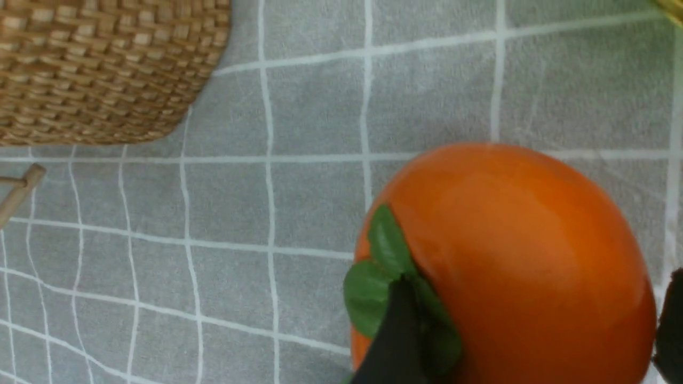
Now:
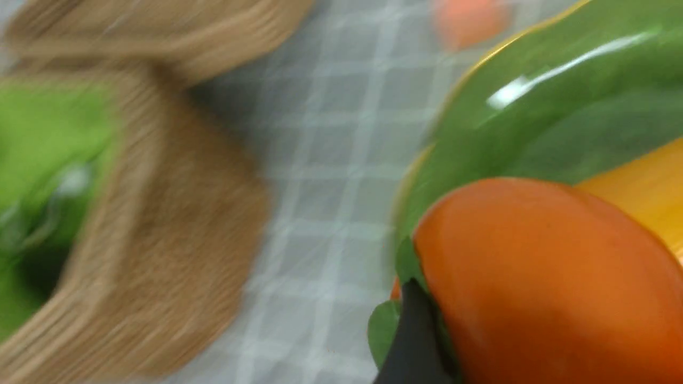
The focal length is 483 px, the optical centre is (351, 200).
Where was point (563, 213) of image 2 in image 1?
moved
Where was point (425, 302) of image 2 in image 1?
on the gripper
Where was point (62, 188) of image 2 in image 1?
out of view
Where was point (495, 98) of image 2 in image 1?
out of view
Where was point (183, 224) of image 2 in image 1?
out of view
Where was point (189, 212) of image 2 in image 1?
out of view
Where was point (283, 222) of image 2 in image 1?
out of view
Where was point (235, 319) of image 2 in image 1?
[224, 47]
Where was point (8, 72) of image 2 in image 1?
out of view
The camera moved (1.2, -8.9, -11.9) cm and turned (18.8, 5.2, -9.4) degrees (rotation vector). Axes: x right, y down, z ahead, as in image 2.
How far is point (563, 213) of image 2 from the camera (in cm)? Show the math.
Same point in image 1: it moved, so can't triangulate
Depth ≈ 9.6 cm
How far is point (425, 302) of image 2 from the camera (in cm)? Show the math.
Same point in image 1: it moves with the camera, so can't triangulate
Depth ≈ 10.0 cm
